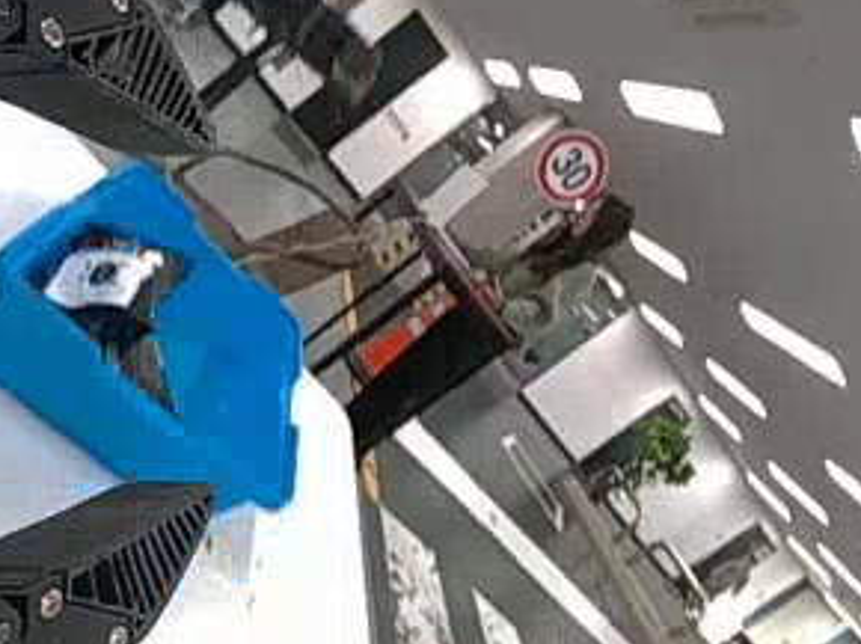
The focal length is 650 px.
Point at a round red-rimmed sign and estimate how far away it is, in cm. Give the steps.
Position in the image: (571, 170)
Endpoints: (535, 169), (607, 169)
Size in the image = 607 - 535 = 72 px
Physical size ≈ 43.4 cm
Depth = focal length · physical size / size in the image = 650 · 43.4 / 72 = 391.8 cm
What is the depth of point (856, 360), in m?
4.45
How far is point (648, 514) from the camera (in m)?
8.49
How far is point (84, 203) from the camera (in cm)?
47.8
